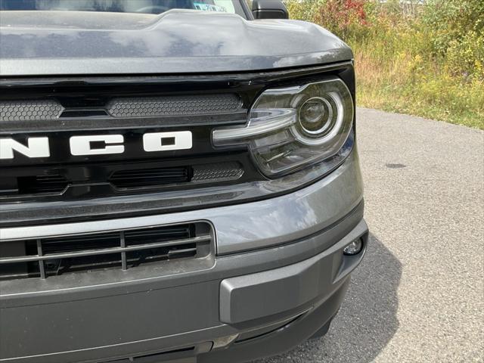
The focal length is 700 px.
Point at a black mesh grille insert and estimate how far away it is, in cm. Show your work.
Pixel: (173, 106)
Edges: (107, 107), (241, 103)
Size in pixels = sqrt((241 - 107)^2 + (107 - 103)^2) = 134 px
Physical size: about 28.5 cm
Depth = focal length * physical size / size in pixels = 700 * 28.5 / 134 = 148.9 cm
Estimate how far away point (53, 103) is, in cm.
140.2
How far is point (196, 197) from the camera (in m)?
1.514
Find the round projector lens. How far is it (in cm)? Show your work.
Pixel: (315, 116)
Edges: (311, 134), (318, 97)
Size in pixels = sqrt((318 - 311)^2 + (134 - 97)^2) = 38 px
Physical size: about 8.7 cm
Depth = focal length * physical size / size in pixels = 700 * 8.7 / 38 = 160.3 cm
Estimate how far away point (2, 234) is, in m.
1.391
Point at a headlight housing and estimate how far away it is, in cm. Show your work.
Pixel: (293, 125)
Edges: (215, 145), (352, 104)
Size in pixels = sqrt((352 - 215)^2 + (145 - 104)^2) = 143 px
Physical size: about 33.3 cm
Depth = focal length * physical size / size in pixels = 700 * 33.3 / 143 = 163.0 cm
